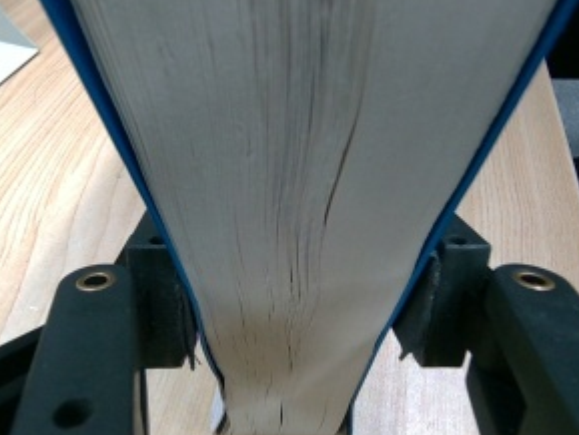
Question: Can you measure the spot at pixel (39, 189) to the spot at pixel (423, 183)?
a: 21.3 centimetres
b: 31.2 centimetres
c: 14.6 centimetres
d: 10.0 centimetres
Answer: a

Question: Distance between the spot at pixel (317, 315) and the spot at pixel (523, 121) please
a: 35.4 centimetres
b: 24.3 centimetres
c: 51.5 centimetres
d: 74.9 centimetres
Answer: b

Question: Quick one: depth of the spot at pixel (39, 189)?
a: 21.4 centimetres
b: 84.7 centimetres
c: 168.4 centimetres
d: 42.6 centimetres
Answer: a

Question: Does the camera see the spot at pixel (523, 121) at a greater distance than the spot at pixel (317, 315)?
a: No
b: Yes
Answer: b

Question: Could you estimate how far the spot at pixel (335, 337) is from the camera?
a: 5.5 centimetres
b: 8.9 centimetres
Answer: b

Question: The spot at pixel (431, 361) is how far from the camera?
a: 31.8 centimetres
b: 8.7 centimetres
c: 13.4 centimetres
d: 20.6 centimetres
Answer: b

Question: What's the as-the-crow-flies distance from the spot at pixel (335, 337) to the spot at pixel (431, 361)?
a: 1.9 centimetres
b: 0.9 centimetres
c: 3.9 centimetres
Answer: a

Question: What depth does the camera see the spot at pixel (423, 183) at?
a: 3.1 centimetres
b: 5.9 centimetres
Answer: b

